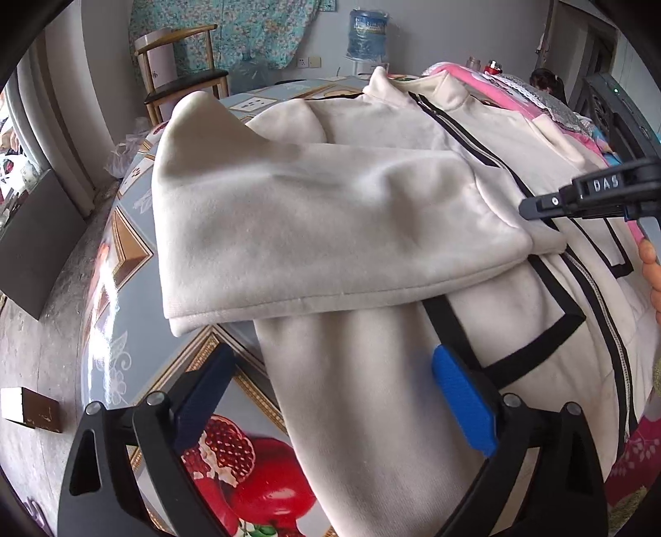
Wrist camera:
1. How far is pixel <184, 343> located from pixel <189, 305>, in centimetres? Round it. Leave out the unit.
5
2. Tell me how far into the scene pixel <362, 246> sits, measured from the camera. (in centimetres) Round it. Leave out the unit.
12
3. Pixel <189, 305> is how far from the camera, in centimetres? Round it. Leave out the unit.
10
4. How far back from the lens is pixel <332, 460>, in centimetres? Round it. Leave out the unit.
9
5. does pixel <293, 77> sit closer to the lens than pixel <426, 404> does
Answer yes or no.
no
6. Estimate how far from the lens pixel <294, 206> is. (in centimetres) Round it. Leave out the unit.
13
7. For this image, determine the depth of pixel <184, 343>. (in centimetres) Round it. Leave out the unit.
13
